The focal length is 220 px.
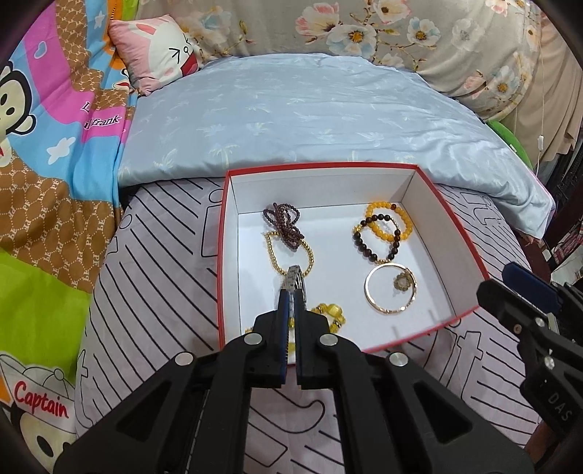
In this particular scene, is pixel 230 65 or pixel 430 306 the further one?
pixel 230 65

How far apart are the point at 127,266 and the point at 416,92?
3.268ft

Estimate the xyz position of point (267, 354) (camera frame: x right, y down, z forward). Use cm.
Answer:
(-0.9, 4.4, 7.5)

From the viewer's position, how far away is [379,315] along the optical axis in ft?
0.636

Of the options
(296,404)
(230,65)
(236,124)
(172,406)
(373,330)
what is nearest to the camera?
(172,406)

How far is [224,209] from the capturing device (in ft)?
0.621

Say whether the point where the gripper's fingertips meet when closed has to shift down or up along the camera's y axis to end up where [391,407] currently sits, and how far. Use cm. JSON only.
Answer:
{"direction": "down", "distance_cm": 1.8}

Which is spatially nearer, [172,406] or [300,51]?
[172,406]

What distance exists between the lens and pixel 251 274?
21.8 centimetres

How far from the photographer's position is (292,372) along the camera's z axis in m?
0.162

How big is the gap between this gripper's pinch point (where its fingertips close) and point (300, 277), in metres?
0.077

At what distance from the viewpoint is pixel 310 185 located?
24.7 cm

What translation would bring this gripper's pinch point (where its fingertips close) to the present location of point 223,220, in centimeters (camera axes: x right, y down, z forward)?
(-5.6, -4.8, 4.8)

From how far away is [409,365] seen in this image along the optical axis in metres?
0.059

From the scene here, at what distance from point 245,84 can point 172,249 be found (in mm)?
497

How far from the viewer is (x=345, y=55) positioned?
74.3 cm

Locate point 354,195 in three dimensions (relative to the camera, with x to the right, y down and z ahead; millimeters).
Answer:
(78, -51, 268)

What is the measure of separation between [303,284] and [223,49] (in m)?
1.029

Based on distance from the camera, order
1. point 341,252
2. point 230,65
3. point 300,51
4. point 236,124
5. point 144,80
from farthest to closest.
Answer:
point 300,51 > point 230,65 > point 144,80 > point 236,124 > point 341,252

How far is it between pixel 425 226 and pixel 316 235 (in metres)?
0.138

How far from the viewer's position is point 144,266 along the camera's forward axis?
21.3cm

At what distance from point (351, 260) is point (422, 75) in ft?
3.617

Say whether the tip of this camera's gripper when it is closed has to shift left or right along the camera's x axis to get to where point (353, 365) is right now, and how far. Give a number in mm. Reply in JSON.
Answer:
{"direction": "right", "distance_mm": 21}

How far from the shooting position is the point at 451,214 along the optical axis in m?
0.195

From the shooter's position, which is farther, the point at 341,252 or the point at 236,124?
the point at 236,124

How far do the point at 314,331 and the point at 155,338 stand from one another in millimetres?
171

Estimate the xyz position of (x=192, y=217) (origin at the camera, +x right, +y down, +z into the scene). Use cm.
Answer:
(-12.2, -2.4, 25.8)
